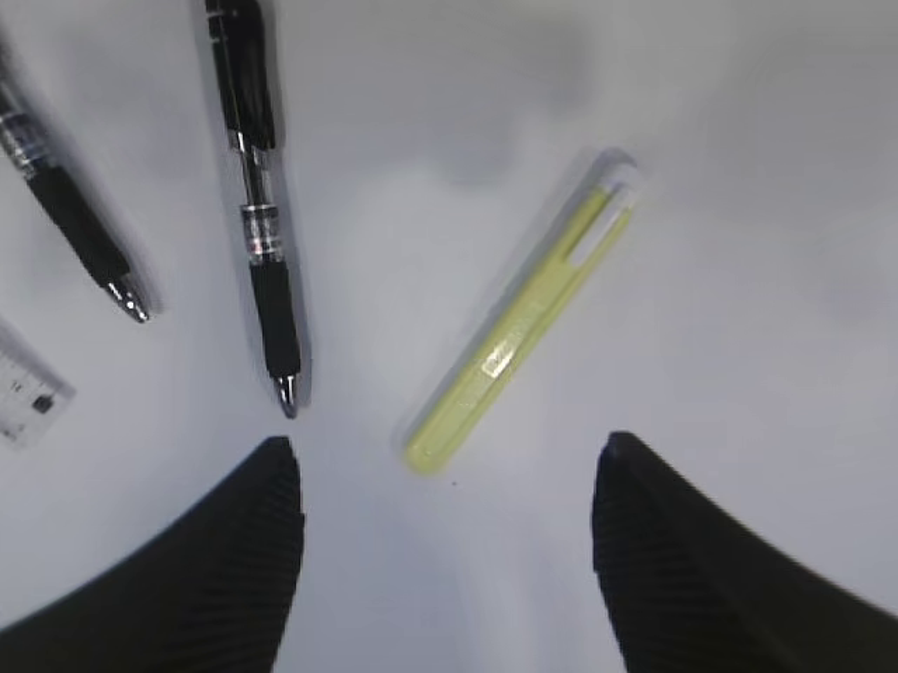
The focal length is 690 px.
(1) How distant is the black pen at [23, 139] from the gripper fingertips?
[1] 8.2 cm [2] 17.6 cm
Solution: [2]
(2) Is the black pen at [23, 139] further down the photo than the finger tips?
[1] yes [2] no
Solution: [2]
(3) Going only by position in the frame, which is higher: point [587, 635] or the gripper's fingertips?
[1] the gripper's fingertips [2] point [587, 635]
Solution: [1]
